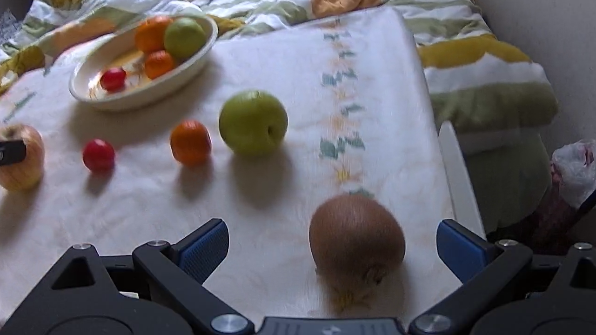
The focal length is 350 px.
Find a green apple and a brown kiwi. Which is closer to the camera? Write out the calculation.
Green apple: at (254, 120), depth ≈ 24.5 cm
Brown kiwi: at (357, 242), depth ≈ 17.4 cm
Compare the depths: 17.4 < 24.5
Closer: brown kiwi
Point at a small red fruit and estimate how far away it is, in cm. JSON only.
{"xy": [98, 156], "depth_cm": 25.2}
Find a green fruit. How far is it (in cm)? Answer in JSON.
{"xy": [184, 34], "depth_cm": 35.4}
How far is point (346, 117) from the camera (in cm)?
30.0
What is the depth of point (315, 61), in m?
0.370
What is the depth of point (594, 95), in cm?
57.7
